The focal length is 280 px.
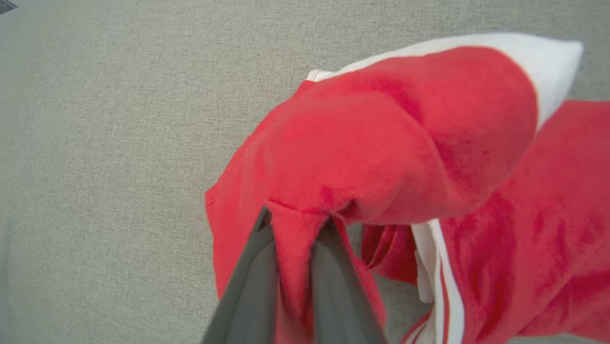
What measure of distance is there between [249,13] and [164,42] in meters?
0.095

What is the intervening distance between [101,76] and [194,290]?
0.825 ft

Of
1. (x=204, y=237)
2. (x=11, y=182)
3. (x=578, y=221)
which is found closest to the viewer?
(x=578, y=221)

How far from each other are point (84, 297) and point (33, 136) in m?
0.204

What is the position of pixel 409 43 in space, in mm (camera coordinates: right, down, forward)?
(78, -96, 210)

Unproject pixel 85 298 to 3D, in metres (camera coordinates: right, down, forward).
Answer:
(-0.219, 0.127, 0.260)

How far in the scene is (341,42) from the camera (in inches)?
8.77

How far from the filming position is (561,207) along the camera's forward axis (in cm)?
15.1

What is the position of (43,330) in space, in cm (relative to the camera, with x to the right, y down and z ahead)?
(-29.5, 17.9, 28.5)

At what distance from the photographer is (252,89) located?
235 millimetres

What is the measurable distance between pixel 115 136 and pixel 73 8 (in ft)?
0.724

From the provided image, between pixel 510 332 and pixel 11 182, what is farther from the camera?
pixel 11 182

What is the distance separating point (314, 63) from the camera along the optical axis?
0.739ft

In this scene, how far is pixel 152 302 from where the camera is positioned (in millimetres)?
237

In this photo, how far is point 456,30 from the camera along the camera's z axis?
0.204 metres

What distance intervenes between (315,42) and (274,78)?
1.75 inches

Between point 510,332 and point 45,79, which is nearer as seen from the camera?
point 510,332

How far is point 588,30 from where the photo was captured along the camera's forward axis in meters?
0.186

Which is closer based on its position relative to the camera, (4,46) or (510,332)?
(510,332)

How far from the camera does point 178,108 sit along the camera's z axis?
0.251m

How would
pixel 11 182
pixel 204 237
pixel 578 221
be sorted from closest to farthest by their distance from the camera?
pixel 578 221, pixel 204 237, pixel 11 182

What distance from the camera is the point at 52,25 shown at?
1.093 feet

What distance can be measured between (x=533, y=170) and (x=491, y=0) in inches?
5.14
